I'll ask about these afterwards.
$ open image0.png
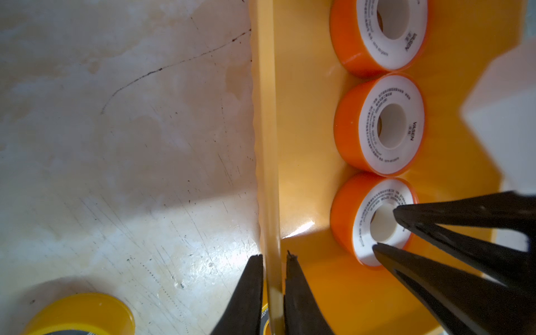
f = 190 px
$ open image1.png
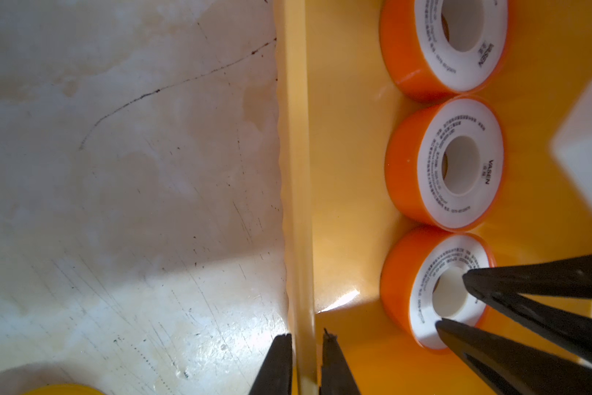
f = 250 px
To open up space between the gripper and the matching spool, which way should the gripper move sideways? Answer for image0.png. left
